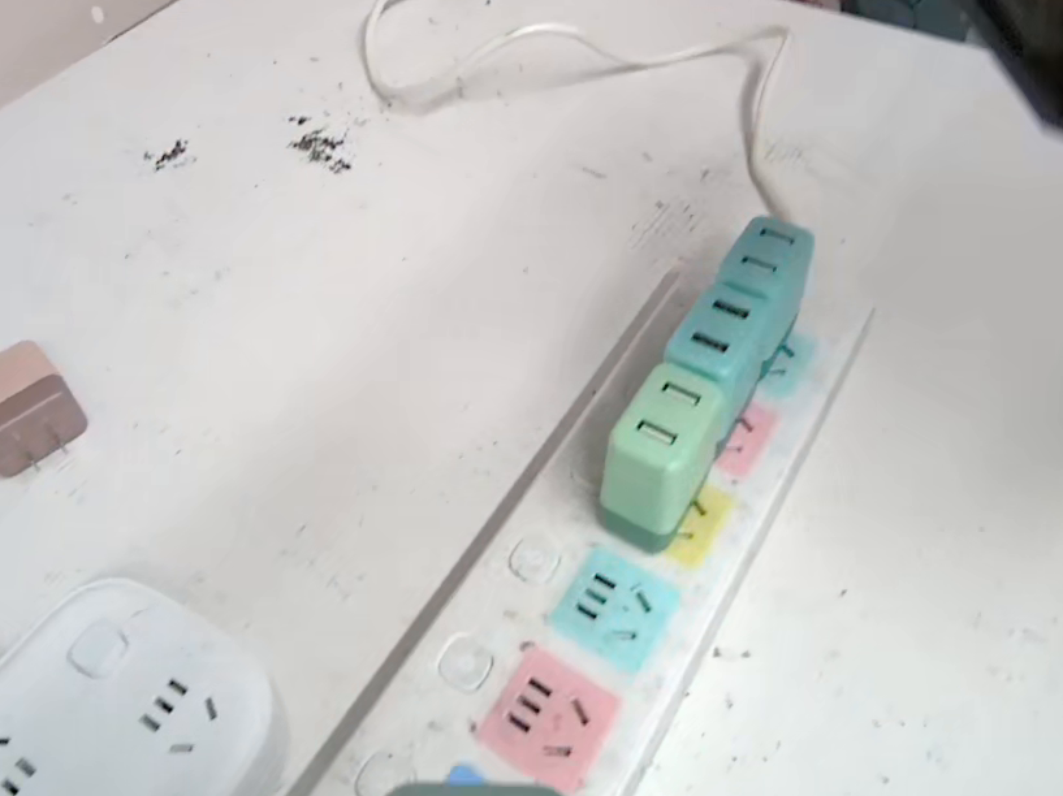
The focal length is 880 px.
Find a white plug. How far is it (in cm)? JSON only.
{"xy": [104, 761], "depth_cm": 27.2}
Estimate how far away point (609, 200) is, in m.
0.473
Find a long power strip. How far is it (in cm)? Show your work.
Position in the image: (538, 686)
Endpoints: (497, 525), (696, 668)
Apparent size = sqrt((696 - 497)^2 + (668 - 525)^2) = 245 px
Actual size ≈ 8.0 cm
Distance = focal length * actual size / apparent size = 880 * 8.0 / 245 = 28.7 cm
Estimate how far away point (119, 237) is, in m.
0.485
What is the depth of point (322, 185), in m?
0.501
